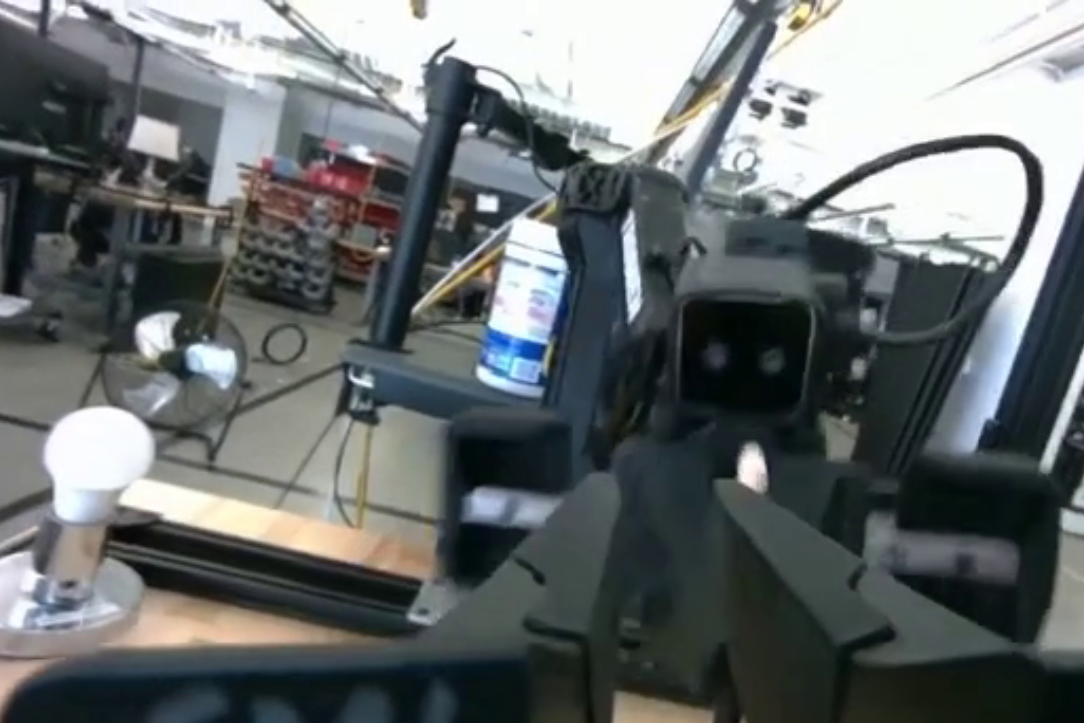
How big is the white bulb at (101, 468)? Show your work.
Actual size ≈ 7.0 cm
Edge pixels: (90, 409), (111, 513)
Size in the image = √((111 − 90)² + (513 − 409)²) = 106 px
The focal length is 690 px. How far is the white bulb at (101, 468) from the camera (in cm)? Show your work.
Depth = focal length × actual size ÷ size in the image = 690 × 7.0 ÷ 106 = 45.6 cm
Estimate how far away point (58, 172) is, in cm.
341.9
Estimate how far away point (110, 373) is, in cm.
290.7
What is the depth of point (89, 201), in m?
3.535
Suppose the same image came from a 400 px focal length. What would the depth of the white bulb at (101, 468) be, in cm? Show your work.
Depth = focal length × actual size ÷ size in the image = 400 × 7.0 ÷ 106 = 26.4 cm
